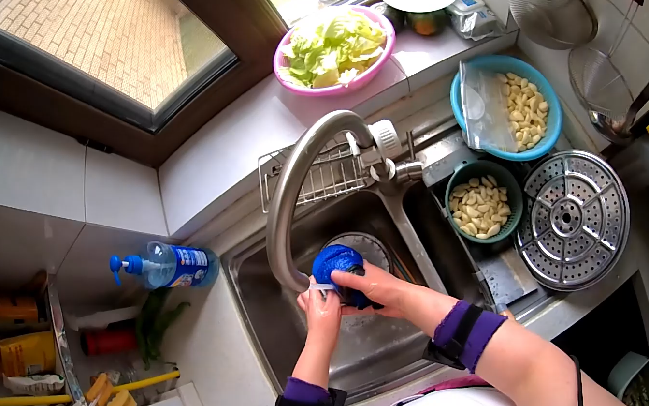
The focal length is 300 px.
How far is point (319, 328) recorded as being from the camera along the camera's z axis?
430mm

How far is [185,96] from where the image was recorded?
593mm

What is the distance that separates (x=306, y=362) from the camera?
1.312 ft

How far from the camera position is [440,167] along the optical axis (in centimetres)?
56.8

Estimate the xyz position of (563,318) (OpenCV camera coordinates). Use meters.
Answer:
(0.446, 0.202, 0.391)

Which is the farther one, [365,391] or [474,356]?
[365,391]

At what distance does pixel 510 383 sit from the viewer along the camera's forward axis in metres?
0.259

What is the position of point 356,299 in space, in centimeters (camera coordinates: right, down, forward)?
(4.8, 14.8, 44.2)

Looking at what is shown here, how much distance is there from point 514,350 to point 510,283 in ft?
0.846

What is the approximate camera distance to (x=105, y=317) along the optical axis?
65.9 centimetres

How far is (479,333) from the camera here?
309 mm

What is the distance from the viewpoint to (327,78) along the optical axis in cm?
47.9

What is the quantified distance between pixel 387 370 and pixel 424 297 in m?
0.329

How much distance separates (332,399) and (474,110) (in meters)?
0.555

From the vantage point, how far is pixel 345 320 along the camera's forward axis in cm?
75.5

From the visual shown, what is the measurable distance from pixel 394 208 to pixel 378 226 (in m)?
0.200

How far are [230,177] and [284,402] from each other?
1.415 ft

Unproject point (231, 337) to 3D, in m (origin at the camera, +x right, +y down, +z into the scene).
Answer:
(-0.226, 0.309, 0.627)

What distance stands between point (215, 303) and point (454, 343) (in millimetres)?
550

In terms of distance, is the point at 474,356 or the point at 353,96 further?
the point at 353,96
